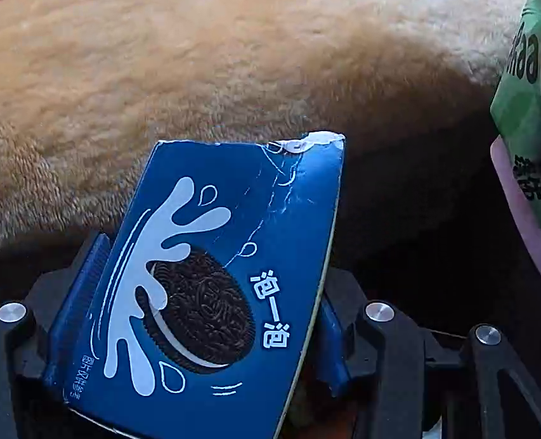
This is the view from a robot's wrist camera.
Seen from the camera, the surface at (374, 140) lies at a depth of 0.20 m.
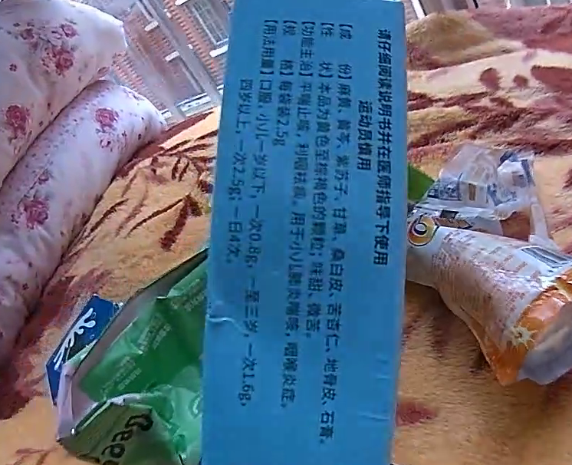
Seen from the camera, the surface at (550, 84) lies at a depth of 0.33 m.
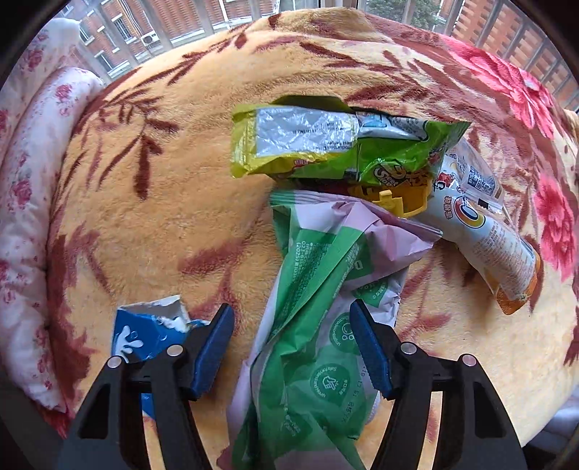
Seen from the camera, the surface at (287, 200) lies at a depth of 0.11 m.
